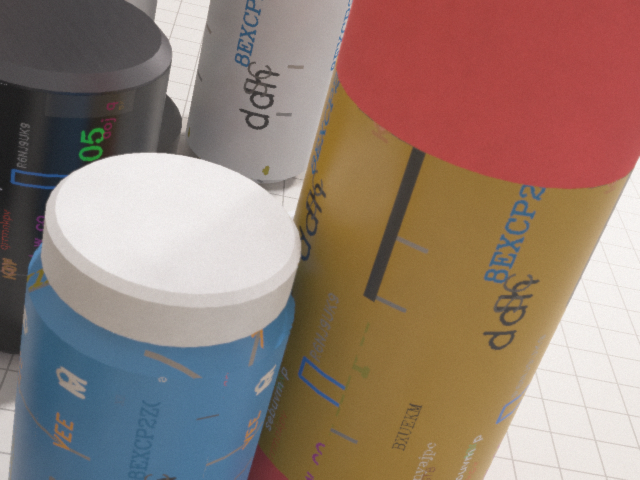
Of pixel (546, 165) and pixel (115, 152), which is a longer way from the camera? The farther one is pixel (115, 152).
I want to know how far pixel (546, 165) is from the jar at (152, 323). About 8.9 centimetres apart.
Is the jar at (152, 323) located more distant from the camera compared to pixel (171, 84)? Nope.
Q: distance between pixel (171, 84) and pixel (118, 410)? ~33.7 centimetres
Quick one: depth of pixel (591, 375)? Somewhere near 41.7 centimetres.
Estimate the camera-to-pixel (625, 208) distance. The camera is 54.4 centimetres from pixel (625, 208).
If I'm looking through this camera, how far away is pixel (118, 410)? Depth: 22.3 centimetres.
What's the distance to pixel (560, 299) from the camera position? Estimated at 24.6 centimetres.
